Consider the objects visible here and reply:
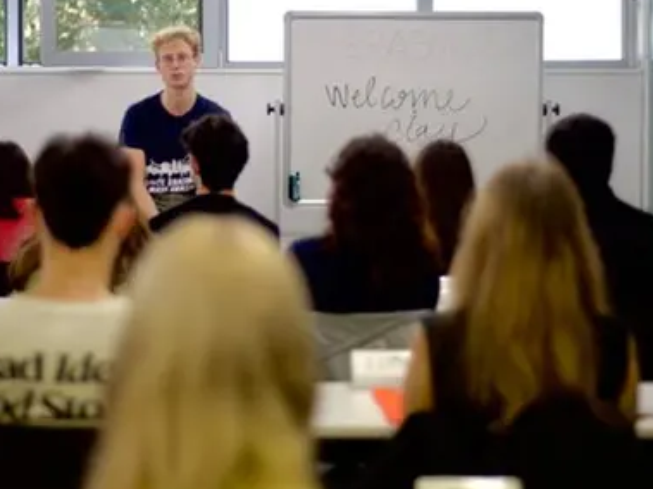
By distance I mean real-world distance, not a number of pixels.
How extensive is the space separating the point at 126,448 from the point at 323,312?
6.86 feet

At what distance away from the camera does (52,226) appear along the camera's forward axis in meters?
2.52

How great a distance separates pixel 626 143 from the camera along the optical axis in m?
8.02

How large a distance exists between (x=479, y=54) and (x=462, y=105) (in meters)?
0.27

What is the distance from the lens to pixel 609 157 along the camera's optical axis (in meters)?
4.14

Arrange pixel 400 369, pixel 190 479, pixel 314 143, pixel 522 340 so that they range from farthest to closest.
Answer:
1. pixel 314 143
2. pixel 400 369
3. pixel 522 340
4. pixel 190 479

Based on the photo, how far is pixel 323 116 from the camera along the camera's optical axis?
7.27 metres

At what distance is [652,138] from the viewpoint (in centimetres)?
789

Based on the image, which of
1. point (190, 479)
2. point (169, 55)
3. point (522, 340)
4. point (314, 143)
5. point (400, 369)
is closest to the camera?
point (190, 479)

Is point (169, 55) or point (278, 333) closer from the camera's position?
point (278, 333)

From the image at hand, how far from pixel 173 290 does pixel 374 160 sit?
77.3 inches

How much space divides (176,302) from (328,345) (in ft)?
7.03

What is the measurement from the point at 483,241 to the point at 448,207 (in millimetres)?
1732

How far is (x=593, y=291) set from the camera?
8.24 ft

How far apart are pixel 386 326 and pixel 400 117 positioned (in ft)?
12.8

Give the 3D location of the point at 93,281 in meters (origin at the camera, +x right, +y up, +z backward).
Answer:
(-0.39, -0.06, -2.53)

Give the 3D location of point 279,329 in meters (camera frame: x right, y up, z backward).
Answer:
(-0.04, -0.08, -1.40)

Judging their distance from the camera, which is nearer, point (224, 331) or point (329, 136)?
point (224, 331)

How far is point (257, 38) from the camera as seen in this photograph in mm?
8088

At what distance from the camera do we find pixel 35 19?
26.2ft

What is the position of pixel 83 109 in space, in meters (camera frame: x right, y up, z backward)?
(-1.27, 0.71, -7.74)

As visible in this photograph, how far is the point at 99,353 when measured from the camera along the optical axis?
7.90 feet
